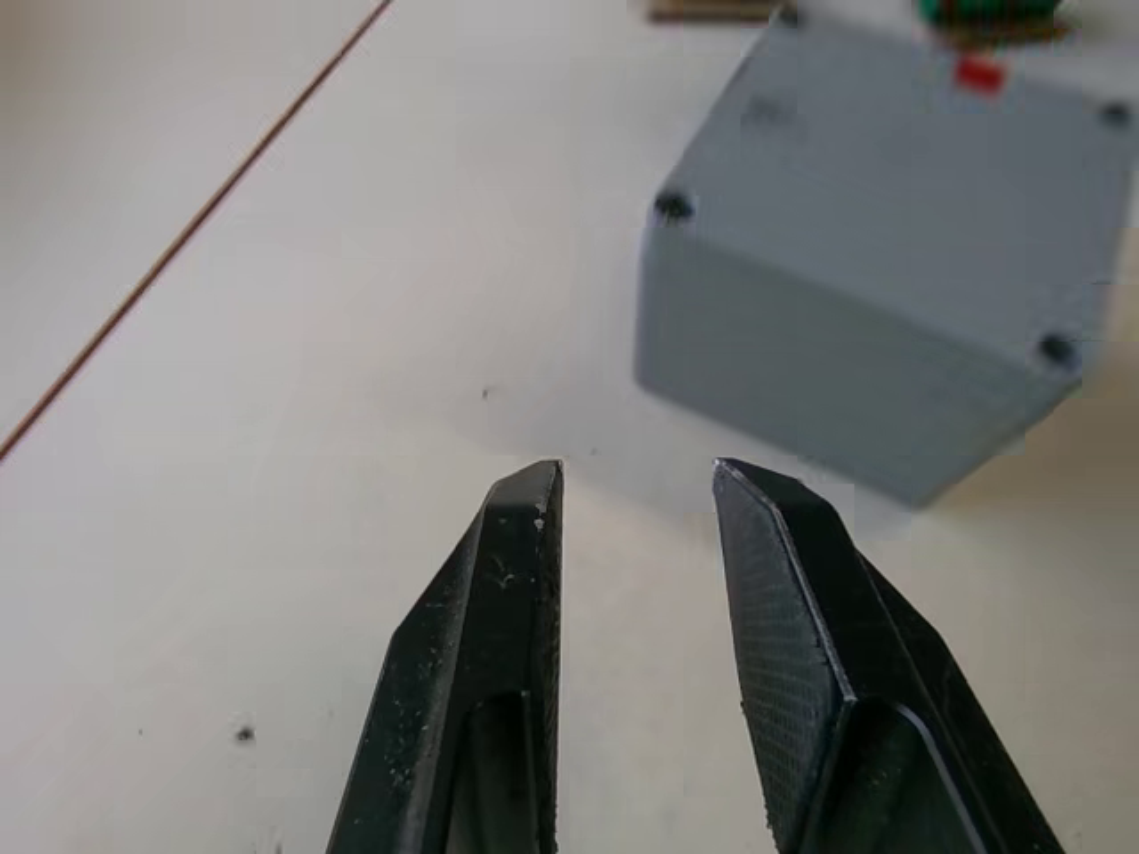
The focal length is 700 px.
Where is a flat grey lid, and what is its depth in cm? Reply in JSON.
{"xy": [926, 168], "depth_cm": 13.2}
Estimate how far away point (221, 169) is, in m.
0.21
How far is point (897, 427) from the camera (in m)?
0.14
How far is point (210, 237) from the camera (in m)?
0.19
